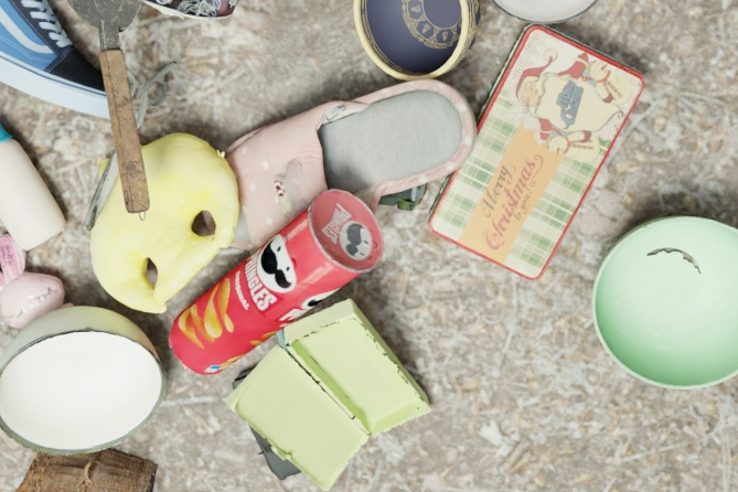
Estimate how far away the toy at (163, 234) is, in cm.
90.3
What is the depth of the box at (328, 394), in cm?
88.8
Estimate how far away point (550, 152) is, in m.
0.855
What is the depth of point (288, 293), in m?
0.828
